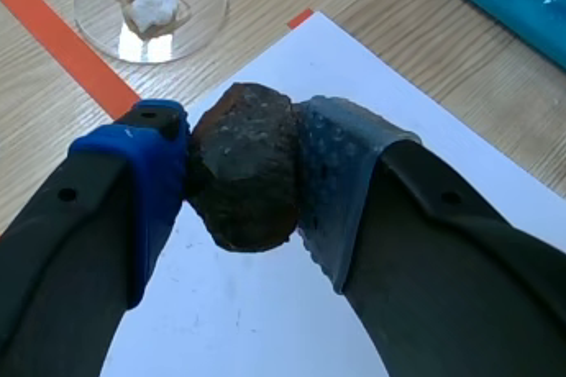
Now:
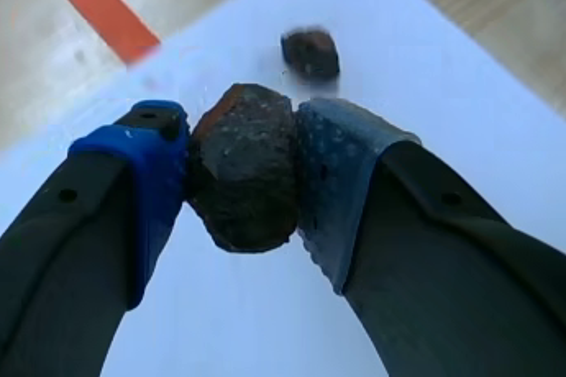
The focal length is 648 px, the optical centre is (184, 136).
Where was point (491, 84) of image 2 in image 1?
[458, 143]
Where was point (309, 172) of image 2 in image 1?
on the gripper
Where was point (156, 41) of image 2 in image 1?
hidden
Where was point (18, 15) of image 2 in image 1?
[45, 106]
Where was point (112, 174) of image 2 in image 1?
on the gripper
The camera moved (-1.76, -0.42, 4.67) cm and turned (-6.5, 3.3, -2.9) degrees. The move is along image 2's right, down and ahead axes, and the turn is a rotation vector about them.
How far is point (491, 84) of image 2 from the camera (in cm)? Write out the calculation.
In image 1: (458, 143)
Lens distortion: small
With the camera's turn undone = (458, 143) rotated by (6.5, -3.3, 2.9) degrees = (417, 83)
Disparity in x = 417 - 491 = -74 px
Pixels from centre = 417 - 184 = 233 px
Depth = (focal length * move right - pixels from centre * move ahead) / disparity = (648 * (-1.76) - 233 * 4.67) / (-74) = (-1140.48 - 1088.11) / (-74) = -2228.59 / (-74) = 30.1 cm
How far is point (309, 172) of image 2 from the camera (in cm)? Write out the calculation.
In image 1: it moves with the camera, so can't triangulate
Depth by eye: about 12.3 cm
